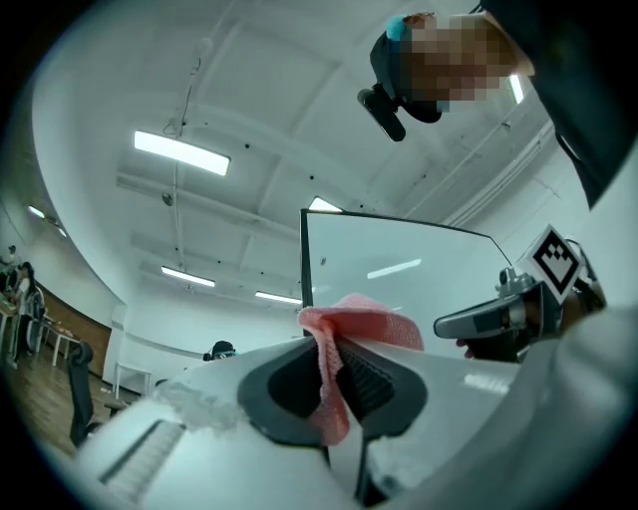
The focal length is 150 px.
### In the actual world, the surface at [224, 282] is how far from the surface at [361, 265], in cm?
390.4 centimeters

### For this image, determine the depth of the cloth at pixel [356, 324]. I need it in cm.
10.3 centimeters

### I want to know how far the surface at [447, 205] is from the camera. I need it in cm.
217.3 centimeters

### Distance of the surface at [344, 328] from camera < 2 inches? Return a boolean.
False

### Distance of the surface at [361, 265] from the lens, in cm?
36.4 centimeters

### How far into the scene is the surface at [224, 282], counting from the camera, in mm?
3288 millimeters

